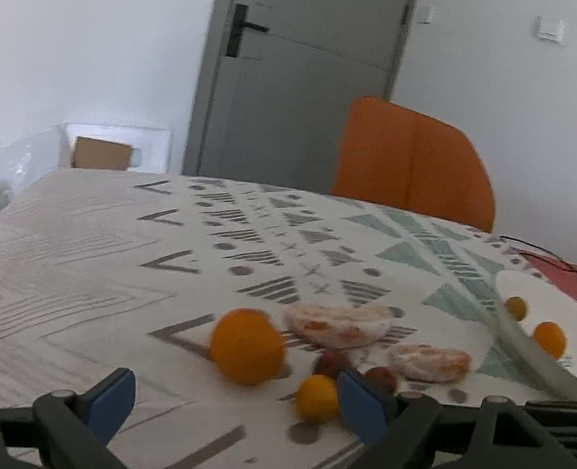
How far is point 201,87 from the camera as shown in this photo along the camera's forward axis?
4.952 ft

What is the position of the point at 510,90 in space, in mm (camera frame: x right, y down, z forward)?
(753, -499, 1113)

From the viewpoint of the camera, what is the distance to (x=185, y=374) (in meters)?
0.19

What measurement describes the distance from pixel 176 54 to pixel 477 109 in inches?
45.55

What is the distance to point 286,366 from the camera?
224 mm

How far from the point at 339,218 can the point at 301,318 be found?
9.38 inches

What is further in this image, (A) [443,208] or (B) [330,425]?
(A) [443,208]

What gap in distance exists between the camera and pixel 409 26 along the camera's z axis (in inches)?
63.62

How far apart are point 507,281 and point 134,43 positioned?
1517 millimetres

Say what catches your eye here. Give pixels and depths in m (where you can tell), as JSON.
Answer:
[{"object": "orange chair", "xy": [413, 160], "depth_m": 0.880}, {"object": "large orange", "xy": [248, 346], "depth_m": 0.192}, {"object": "dark cable", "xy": [561, 261]}, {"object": "grey door", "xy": [307, 44], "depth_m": 1.559}, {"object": "white plate", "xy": [571, 309], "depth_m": 0.377}]

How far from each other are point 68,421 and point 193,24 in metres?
1.62

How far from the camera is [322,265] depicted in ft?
1.10

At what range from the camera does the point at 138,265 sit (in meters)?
0.27

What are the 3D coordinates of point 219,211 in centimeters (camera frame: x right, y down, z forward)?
(-7.0, -2.4, 40.0)

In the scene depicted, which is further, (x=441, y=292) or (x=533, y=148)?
(x=533, y=148)

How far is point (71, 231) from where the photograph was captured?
0.29 m

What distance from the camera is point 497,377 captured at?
267mm

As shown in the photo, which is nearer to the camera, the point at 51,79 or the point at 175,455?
the point at 175,455
